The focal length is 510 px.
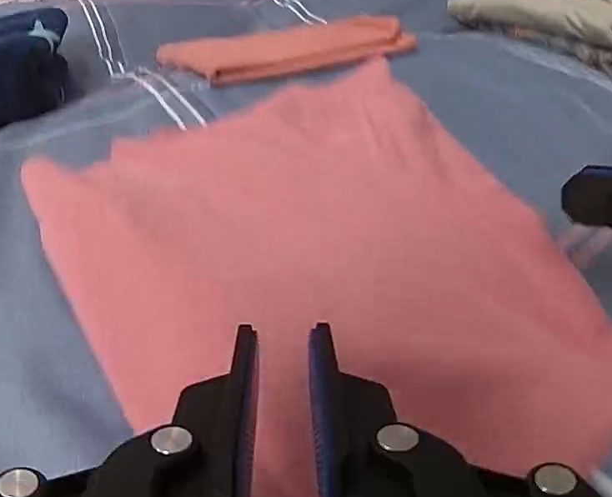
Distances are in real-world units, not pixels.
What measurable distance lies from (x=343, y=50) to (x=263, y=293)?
0.279 m

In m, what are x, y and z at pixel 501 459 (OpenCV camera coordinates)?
(0.071, 0.077, 0.165)

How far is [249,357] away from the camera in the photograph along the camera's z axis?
0.359 feet

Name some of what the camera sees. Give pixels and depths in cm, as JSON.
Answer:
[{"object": "pink garment", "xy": [319, 244], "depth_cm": 23.6}, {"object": "folded orange cloth", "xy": [286, 54], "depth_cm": 40.1}]

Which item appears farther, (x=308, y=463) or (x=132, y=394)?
(x=132, y=394)

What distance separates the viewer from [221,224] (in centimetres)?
24.2

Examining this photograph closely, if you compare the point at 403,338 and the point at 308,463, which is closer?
the point at 308,463

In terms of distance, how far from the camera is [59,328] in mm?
209

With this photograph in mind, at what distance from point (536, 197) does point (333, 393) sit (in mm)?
237

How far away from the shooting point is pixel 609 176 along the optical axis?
159 mm

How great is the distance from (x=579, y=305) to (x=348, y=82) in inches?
8.21

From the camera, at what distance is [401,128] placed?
29.7cm

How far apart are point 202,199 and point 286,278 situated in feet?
0.225

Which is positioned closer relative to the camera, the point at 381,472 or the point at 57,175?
the point at 381,472

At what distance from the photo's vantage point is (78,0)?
60.3 cm

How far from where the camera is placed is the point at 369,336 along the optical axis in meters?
0.200

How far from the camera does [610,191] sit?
0.157m

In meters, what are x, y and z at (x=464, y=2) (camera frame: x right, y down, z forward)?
(0.205, -0.309, 0.580)
